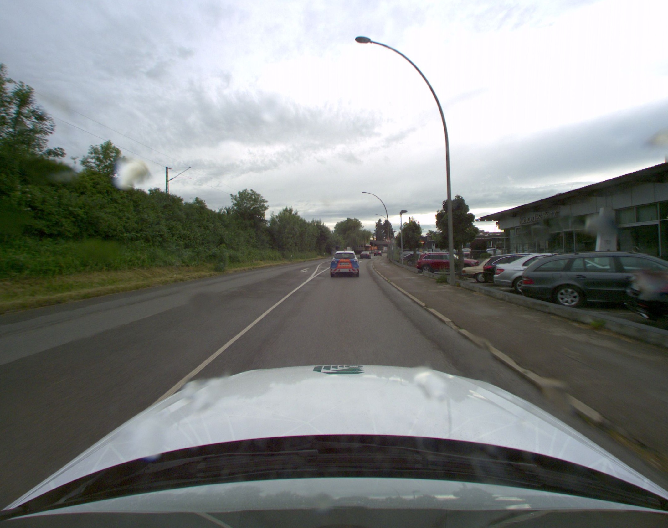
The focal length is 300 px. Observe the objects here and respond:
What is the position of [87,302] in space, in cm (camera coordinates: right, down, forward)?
(-745, 111, 921)

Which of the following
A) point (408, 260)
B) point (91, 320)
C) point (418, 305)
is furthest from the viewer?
point (408, 260)

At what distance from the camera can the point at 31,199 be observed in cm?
1148

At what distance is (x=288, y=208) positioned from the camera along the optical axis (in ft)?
191

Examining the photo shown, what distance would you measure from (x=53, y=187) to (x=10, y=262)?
5305mm

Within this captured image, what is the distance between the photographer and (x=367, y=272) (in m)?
20.5

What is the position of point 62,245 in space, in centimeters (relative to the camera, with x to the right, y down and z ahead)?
(-1111, -77, 1238)

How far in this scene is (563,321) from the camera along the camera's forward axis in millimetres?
5775

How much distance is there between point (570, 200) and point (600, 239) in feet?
15.3

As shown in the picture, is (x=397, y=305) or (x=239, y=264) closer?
(x=397, y=305)

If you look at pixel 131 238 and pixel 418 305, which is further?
pixel 131 238

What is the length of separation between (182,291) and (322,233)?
207 ft

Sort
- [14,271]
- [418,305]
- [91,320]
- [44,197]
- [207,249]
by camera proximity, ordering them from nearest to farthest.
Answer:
[91,320] → [418,305] → [14,271] → [44,197] → [207,249]

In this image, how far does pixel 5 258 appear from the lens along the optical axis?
9.50 m

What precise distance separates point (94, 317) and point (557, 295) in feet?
38.4

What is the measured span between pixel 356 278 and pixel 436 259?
30.1 feet

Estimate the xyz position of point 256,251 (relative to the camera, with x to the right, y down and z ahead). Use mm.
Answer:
(-8822, -1484, 34607)

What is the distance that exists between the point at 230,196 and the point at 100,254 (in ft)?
83.7

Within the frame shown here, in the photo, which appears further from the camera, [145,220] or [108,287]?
[145,220]

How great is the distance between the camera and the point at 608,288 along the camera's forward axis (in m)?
7.66

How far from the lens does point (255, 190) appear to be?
37.2 meters

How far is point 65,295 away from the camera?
9.46m

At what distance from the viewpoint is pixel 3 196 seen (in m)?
11.1
